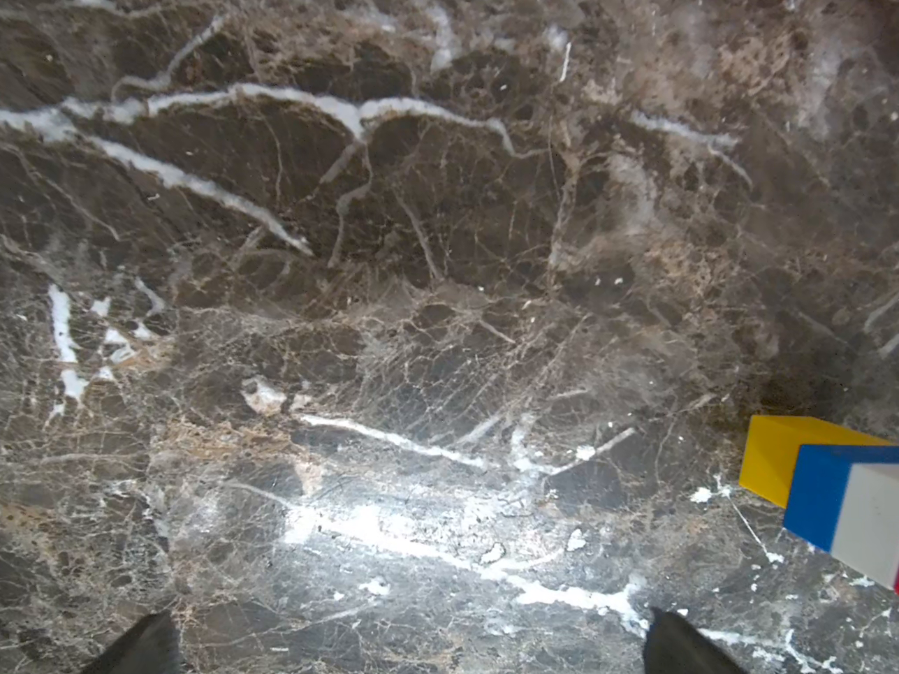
(1) Along the approach vector, what's the offset from the TCP to the studded blue brick near x=822, y=471 (millimeters)? Reply in plain English.
Solution: Looks like 75 mm.
(2) How far does the studded blue brick near x=822, y=471 sit to either side of the jaws (millimeters)? Reply in plain English.
Solution: From here, 149 mm to the right.
